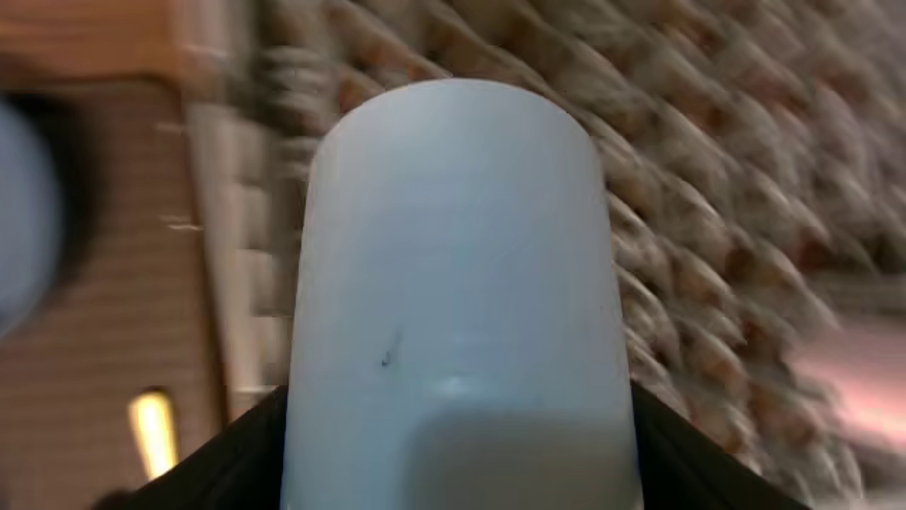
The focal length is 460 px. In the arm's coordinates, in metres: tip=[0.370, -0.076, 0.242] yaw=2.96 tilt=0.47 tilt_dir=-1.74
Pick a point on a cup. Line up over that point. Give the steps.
Cup: at (453, 255)
Where the gripper would land: (447, 421)
Offset right in the image: about 0.001 m
Offset up in the image: about 0.034 m
Image right, in the arm's axes = (cos(yaw), sin(yaw)) = (cos(2.96), sin(2.96)) = (-0.984, 0.181)
Image up, in the arm's axes = (-sin(yaw), cos(yaw)) = (-0.181, -0.984)
Move = offset right * image right + offset up * image up = 0.001 * (-0.984, 0.181) + 0.034 * (-0.181, -0.984) = (-0.007, -0.033) m
New position = tip + move = (0.370, -0.076) + (-0.007, -0.033) = (0.363, -0.109) m
Distance to move = sqrt((-0.007)^2 + (-0.033)^2) = 0.034 m
Lined up to begin with (within 0.02 m)? 0.034 >= 0.02, so no
